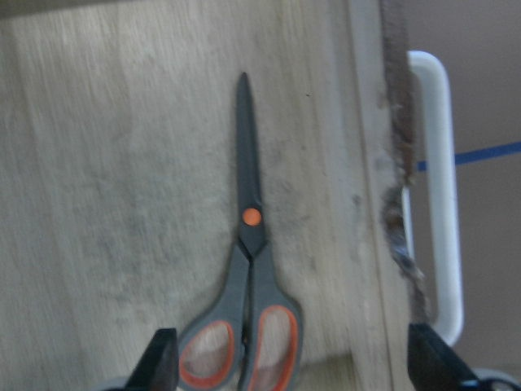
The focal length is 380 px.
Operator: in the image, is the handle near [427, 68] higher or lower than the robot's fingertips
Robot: higher
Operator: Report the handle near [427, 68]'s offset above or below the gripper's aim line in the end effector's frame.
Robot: 0.117 metres up
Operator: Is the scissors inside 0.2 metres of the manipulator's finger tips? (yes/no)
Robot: yes
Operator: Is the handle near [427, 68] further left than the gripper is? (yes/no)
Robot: no
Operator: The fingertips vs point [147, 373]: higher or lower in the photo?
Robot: higher
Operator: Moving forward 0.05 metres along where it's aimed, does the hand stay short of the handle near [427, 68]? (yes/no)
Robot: no
